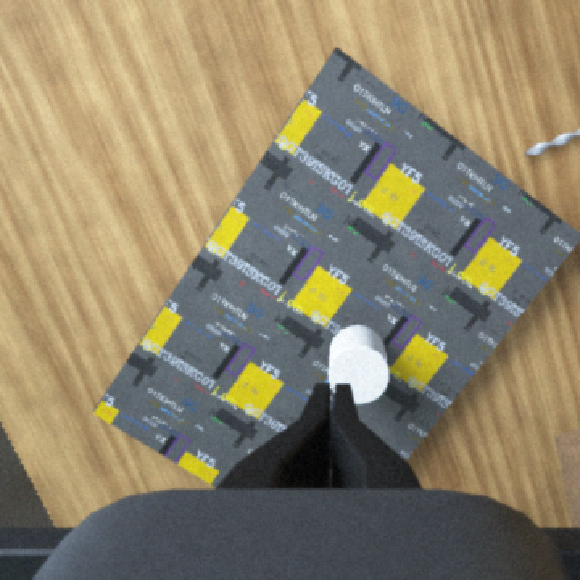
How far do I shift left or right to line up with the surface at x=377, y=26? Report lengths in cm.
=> 1.6 right
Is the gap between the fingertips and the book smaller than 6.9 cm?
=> No
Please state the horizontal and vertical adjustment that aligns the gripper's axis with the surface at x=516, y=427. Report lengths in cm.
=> 10.1 right and 9.5 down
